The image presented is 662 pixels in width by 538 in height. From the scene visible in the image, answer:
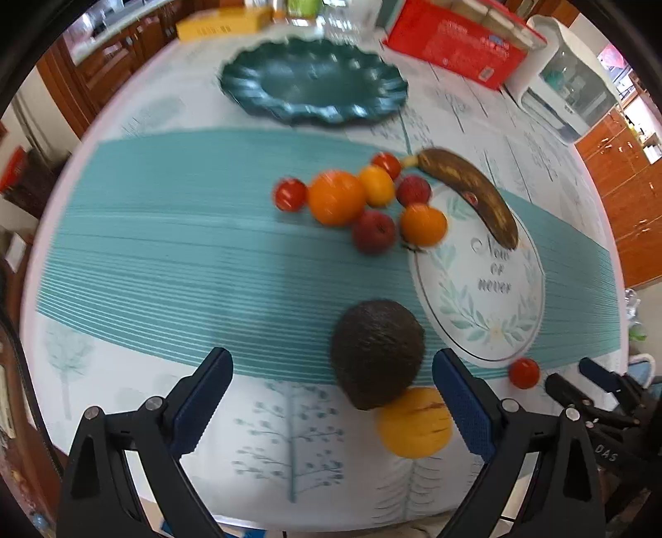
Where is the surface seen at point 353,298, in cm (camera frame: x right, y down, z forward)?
(1.9, 1.4, 19.9)

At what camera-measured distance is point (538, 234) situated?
262mm

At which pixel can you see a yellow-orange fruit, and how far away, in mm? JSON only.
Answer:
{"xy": [415, 423], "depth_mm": 135}

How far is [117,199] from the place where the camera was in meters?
0.186

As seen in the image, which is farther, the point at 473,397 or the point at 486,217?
the point at 486,217

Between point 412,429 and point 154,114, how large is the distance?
426 mm

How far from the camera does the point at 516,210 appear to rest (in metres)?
0.263

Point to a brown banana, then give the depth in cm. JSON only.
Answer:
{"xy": [469, 194], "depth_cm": 22.6}

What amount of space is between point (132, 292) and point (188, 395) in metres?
0.156

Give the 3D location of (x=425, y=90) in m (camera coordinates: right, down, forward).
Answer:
(0.153, -0.301, 0.300)

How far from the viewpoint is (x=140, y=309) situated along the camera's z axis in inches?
6.61

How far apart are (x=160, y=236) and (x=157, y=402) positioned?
0.170 meters

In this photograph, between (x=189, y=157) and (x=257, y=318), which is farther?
(x=189, y=157)

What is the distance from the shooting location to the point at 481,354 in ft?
0.672

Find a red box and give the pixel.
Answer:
(455, 37)

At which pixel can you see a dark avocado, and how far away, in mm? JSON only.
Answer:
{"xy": [377, 352], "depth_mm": 138}

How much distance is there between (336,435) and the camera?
0.559ft

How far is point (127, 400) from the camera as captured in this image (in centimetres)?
14.6

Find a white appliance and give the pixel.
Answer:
[567, 78]

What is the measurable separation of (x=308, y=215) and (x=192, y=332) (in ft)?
0.441

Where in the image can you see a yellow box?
(219, 25)

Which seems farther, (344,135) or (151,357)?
(344,135)

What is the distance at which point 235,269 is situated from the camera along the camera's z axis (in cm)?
19.0
